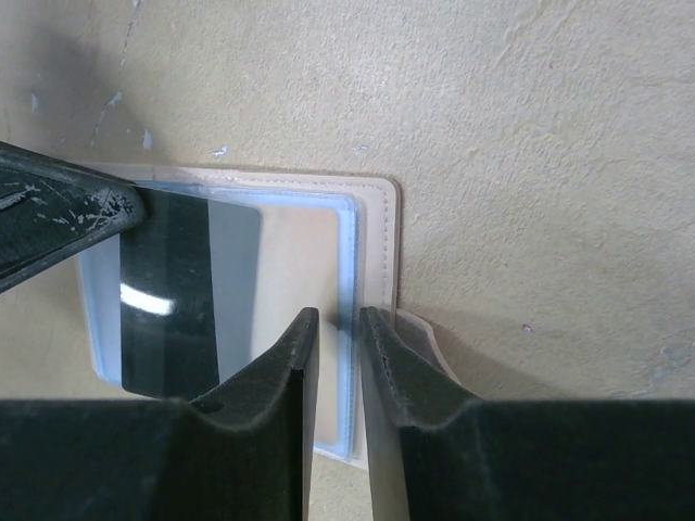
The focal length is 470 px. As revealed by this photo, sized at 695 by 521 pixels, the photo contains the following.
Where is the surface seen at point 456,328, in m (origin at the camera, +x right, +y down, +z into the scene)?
(0.033, 0.021, 0.143)

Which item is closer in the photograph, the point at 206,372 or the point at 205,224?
the point at 205,224

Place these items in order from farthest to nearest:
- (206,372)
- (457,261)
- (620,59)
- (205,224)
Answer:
(206,372) > (205,224) > (457,261) > (620,59)

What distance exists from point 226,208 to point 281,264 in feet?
0.095

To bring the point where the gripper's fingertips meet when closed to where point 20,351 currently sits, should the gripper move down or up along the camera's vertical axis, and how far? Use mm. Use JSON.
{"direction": "down", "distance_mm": 36}

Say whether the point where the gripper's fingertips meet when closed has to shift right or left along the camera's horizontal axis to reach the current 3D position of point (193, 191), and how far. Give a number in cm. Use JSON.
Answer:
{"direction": "left", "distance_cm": 5.4}

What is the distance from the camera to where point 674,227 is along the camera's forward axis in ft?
0.365

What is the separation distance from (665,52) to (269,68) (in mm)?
106

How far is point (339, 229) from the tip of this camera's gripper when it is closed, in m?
0.028

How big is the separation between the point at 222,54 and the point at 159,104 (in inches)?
1.39

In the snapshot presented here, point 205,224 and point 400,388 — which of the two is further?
point 205,224

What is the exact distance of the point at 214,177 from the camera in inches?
6.69

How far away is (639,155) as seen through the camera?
0.111 m

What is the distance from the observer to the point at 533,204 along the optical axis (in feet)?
0.408

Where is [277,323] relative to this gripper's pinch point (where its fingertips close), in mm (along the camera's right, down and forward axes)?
(-23, 5, 22)

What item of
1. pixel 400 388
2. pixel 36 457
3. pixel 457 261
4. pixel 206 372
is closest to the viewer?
pixel 36 457

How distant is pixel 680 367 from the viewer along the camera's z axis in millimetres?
118

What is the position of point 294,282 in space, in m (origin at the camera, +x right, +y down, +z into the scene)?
(-0.018, 0.008, 0.164)

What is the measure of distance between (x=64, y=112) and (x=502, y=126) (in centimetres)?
18.1

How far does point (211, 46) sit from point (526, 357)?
0.463 feet

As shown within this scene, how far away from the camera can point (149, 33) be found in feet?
0.553

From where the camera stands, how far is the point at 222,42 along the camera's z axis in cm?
15.5

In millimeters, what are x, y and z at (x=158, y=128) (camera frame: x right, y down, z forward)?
(-72, -50, 178)

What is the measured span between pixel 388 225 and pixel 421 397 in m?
0.074

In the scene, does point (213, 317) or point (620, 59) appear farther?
point (213, 317)

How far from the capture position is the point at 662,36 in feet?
0.340

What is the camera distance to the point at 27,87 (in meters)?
0.207
